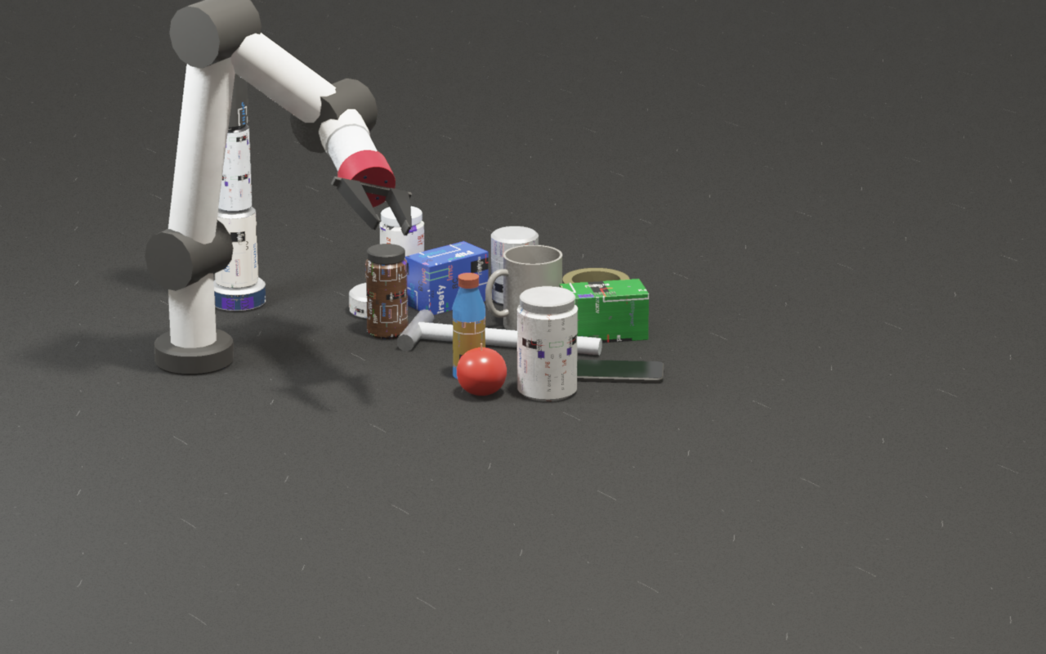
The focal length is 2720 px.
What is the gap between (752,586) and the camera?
3.334 metres

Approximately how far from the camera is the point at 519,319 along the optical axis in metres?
3.869

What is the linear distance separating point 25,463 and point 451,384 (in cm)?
63.6

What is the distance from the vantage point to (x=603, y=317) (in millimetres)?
4091

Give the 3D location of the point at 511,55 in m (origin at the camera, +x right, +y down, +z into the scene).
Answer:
(-0.025, -0.562, 5.646)

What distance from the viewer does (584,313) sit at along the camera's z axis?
408.3 cm

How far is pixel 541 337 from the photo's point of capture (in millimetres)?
3850

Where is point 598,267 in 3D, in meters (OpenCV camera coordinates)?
(0.123, -0.096, 4.423)

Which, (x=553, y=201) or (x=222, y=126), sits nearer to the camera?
(x=222, y=126)

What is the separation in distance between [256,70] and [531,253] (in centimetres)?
57.7

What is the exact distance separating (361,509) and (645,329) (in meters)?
0.729

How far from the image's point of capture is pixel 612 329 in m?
4.101

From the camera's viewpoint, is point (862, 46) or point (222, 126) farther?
point (862, 46)

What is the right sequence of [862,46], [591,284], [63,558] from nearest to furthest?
[63,558]
[591,284]
[862,46]

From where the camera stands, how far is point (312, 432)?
3787 millimetres

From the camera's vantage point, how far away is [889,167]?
4923 mm

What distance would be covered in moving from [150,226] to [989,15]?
2183 mm
